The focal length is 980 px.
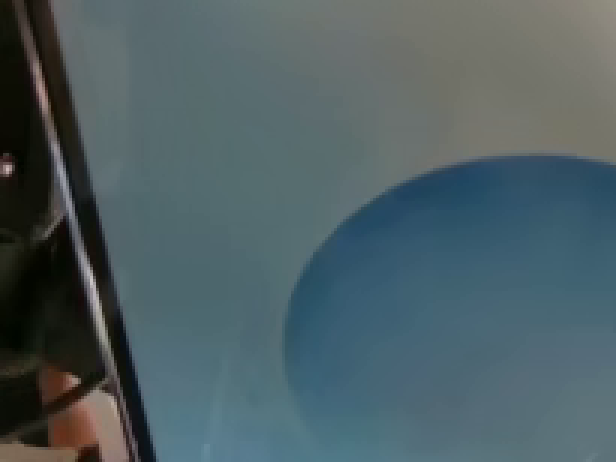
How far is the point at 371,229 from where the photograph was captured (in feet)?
0.241

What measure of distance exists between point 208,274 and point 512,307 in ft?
0.077

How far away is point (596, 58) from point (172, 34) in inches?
1.14

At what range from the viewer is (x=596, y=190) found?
6.8 centimetres

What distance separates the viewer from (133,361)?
0.085 m

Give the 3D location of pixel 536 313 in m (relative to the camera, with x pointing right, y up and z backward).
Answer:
(0.018, -0.007, -0.075)

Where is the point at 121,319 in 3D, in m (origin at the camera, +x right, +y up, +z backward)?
(-0.014, -0.007, -0.083)

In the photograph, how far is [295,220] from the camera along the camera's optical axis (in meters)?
0.075

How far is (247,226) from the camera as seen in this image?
0.249 feet

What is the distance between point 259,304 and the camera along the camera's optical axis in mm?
79

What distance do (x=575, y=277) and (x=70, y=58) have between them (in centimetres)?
3.9

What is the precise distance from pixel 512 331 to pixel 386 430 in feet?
0.049

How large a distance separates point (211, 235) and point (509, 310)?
0.077 feet

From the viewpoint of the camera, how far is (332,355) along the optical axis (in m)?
0.081

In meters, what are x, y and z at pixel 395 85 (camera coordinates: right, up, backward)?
(0.006, 0.010, -0.067)

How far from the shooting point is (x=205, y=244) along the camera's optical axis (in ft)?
0.255

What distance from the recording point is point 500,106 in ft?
0.218
